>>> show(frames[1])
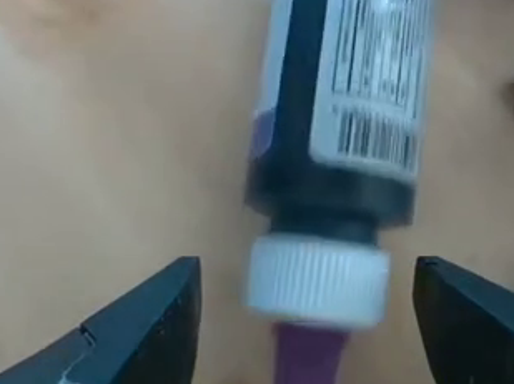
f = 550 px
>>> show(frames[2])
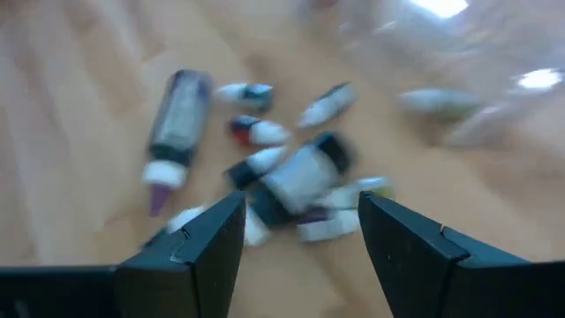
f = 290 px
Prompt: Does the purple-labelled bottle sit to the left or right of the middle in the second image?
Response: left

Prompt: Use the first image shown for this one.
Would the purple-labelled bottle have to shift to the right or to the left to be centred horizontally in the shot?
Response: left

